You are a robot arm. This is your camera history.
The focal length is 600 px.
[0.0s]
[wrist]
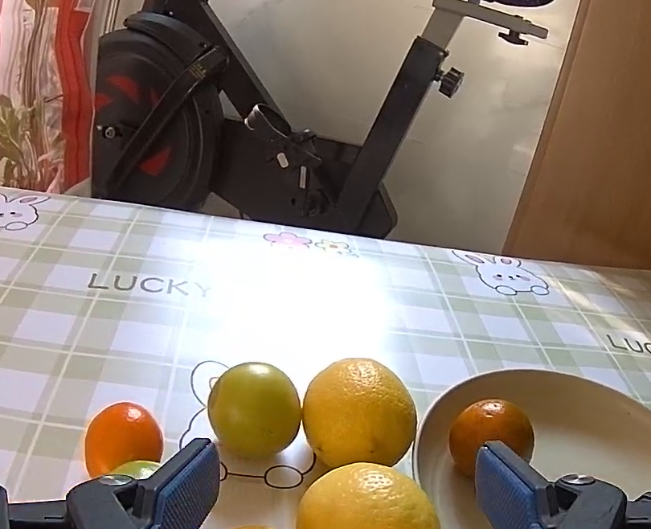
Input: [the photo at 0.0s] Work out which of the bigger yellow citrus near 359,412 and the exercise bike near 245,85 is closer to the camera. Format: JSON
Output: {"estimate": "bigger yellow citrus"}
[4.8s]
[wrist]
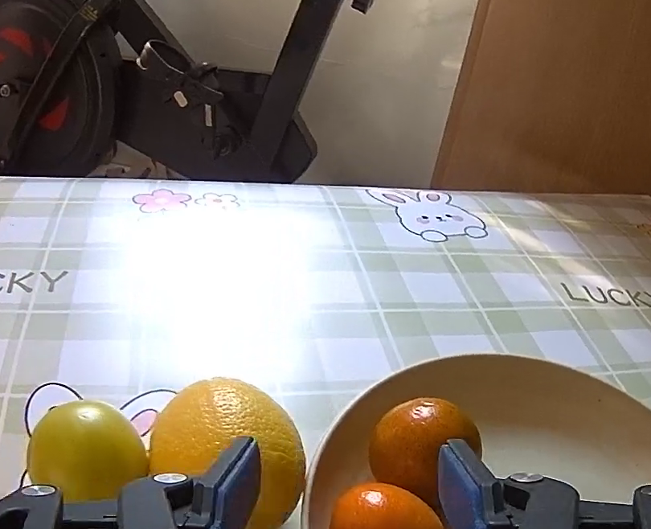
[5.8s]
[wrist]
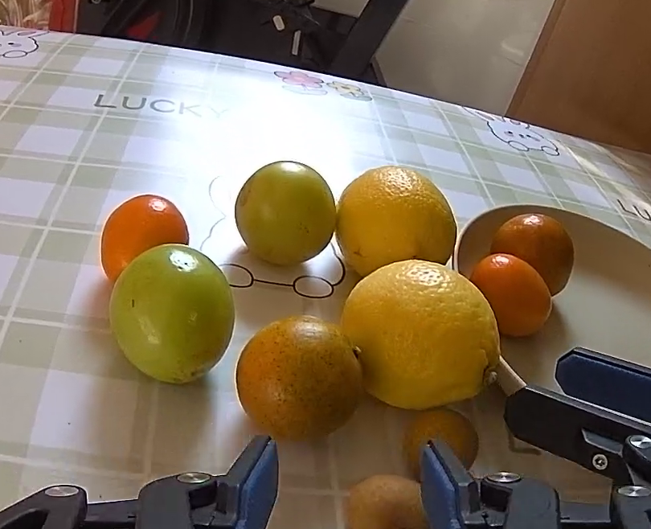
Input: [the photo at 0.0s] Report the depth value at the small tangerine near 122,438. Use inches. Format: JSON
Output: {"estimate_in": 9.7}
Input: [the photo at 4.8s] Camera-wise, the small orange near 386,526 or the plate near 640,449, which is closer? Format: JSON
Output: {"estimate": "small orange"}
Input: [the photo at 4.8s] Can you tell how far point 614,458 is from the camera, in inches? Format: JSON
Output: {"estimate_in": 10.0}
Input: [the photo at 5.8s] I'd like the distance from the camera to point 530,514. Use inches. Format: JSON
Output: {"estimate_in": 3.3}
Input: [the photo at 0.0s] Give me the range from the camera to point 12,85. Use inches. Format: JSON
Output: {"estimate_in": 33.8}
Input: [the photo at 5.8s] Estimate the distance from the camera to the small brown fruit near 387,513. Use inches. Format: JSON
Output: {"estimate_in": 6.6}
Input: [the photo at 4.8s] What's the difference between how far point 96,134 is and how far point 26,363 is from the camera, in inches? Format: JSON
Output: {"estimate_in": 33.1}
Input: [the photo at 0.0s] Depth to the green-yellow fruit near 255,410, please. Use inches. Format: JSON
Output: {"estimate_in": 10.7}
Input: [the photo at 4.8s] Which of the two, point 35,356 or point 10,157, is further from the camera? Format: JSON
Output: {"estimate": "point 10,157"}
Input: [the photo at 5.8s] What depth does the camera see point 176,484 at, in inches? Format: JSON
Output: {"estimate_in": 3.8}
